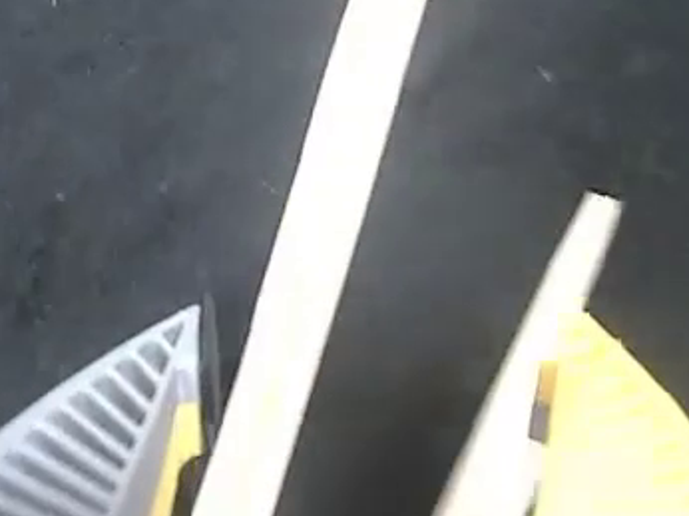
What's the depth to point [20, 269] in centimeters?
13.5cm

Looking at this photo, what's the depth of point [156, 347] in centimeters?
11.5cm

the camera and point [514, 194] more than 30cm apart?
no

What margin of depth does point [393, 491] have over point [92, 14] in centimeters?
2.7cm

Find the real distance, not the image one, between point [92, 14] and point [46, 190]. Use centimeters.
2.8cm

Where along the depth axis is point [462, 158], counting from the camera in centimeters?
15.1cm

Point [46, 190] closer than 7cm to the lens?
no

